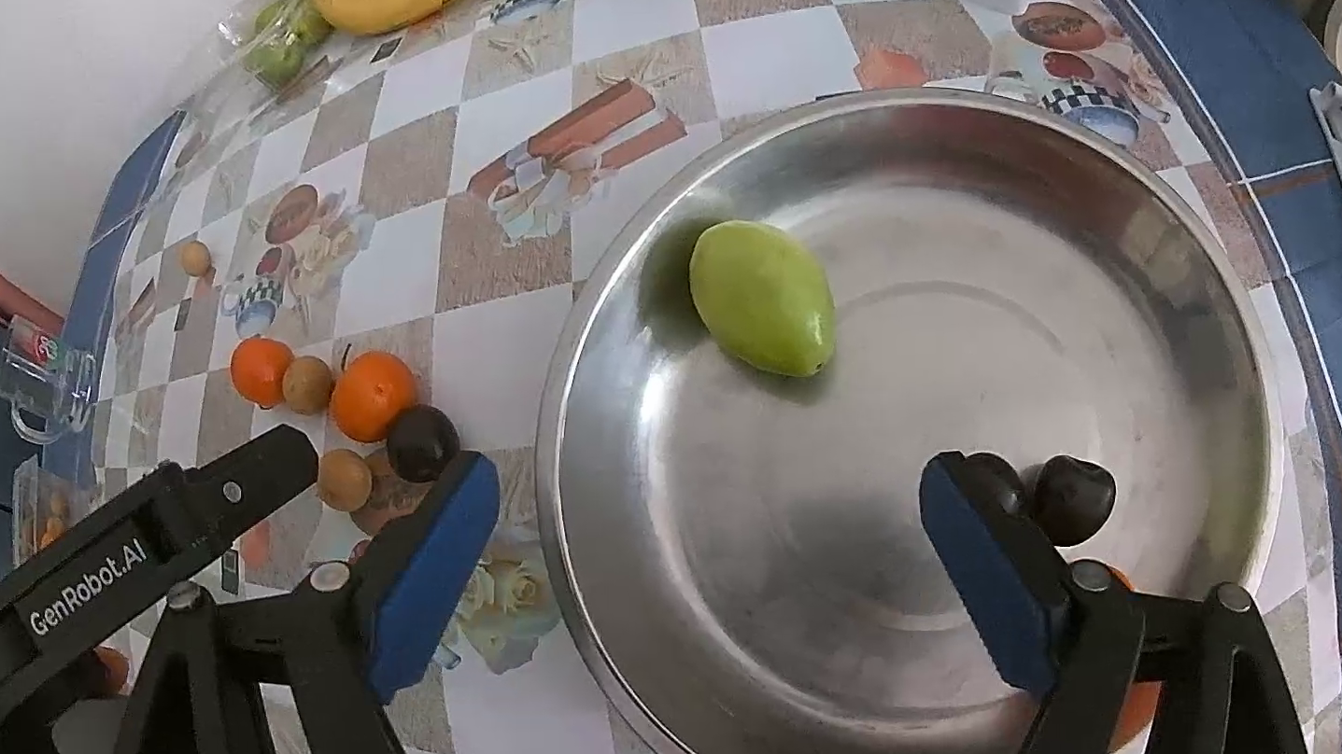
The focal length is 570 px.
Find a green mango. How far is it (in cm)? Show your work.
Location: (763, 298)
Endpoints: (762, 221), (762, 372)
Span in pixels = 372 − 221 = 151 px
True span ≈ 4.4 cm
Distance = focal length × true span ÷ span in pixels = 570 × 4.4 ÷ 151 = 16.6 cm
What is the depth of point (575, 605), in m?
0.135
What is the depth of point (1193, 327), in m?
0.139
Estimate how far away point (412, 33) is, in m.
0.318
